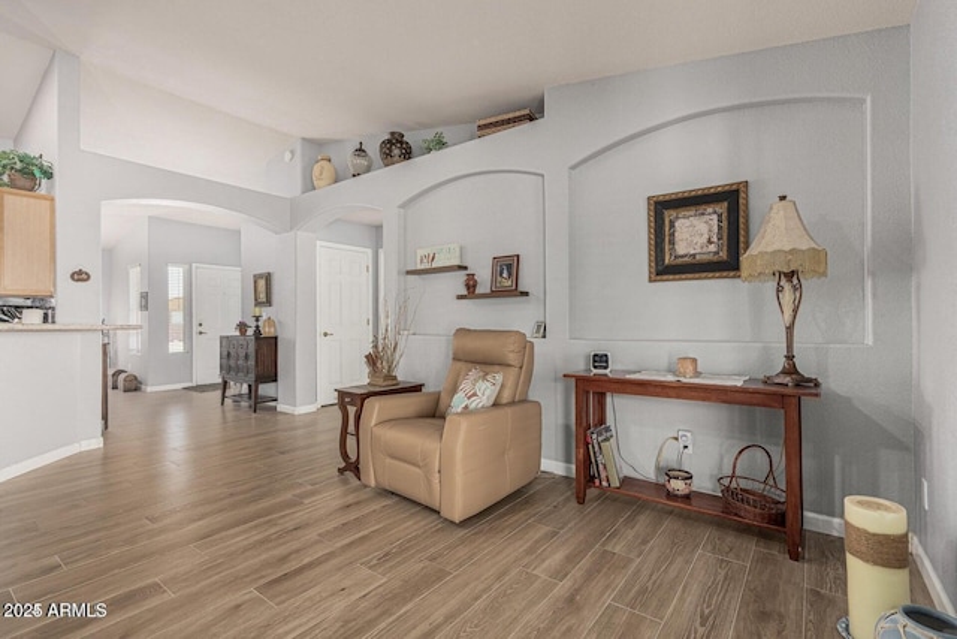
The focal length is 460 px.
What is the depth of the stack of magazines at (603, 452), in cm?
280.7
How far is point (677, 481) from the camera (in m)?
2.597
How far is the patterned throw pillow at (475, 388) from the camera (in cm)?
287.1
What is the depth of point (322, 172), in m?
5.246
